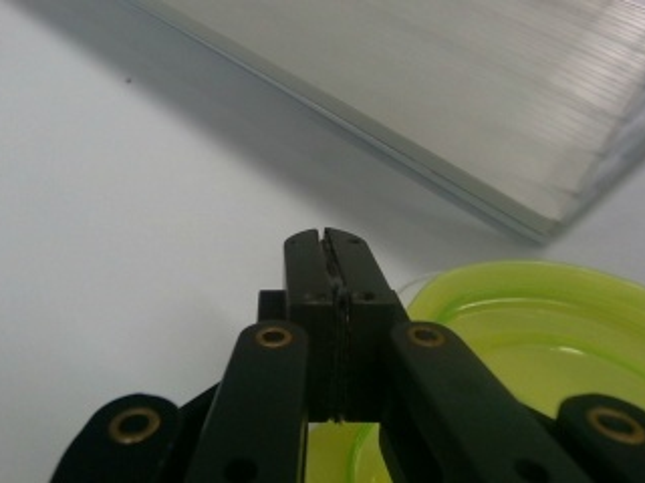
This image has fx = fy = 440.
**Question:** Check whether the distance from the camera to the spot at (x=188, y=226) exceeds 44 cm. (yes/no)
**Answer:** No

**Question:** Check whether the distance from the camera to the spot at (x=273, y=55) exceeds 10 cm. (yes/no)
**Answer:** Yes

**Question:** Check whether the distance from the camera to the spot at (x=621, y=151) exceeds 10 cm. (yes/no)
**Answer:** Yes

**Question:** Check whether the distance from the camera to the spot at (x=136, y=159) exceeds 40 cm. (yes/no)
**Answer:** No

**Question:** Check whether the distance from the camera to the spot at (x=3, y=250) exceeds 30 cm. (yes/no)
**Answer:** No

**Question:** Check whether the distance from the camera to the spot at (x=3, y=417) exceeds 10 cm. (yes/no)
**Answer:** Yes

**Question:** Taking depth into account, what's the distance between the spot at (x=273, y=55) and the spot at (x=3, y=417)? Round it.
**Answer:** 19 cm

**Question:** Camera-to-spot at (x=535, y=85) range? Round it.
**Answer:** 21 cm

